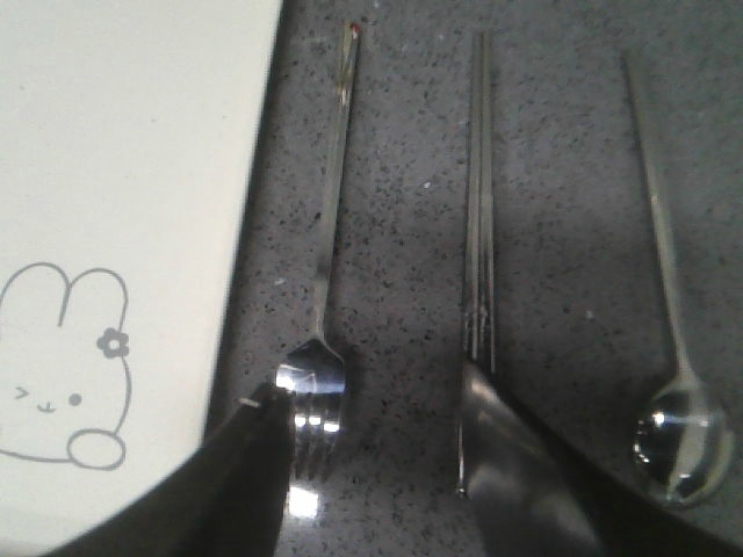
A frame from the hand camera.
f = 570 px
[INFO] distance, fingertips to the fork seen at (310, 371): 9.1 centimetres
[INFO] the spoon seen at (682, 449) horizontal side vs hand: Right
[INFO] Up/down (gripper camera) from the gripper axis to the spoon seen at (682, 449): Down
[INFO] fingertip plane to the spoon seen at (682, 449): 8.0 centimetres
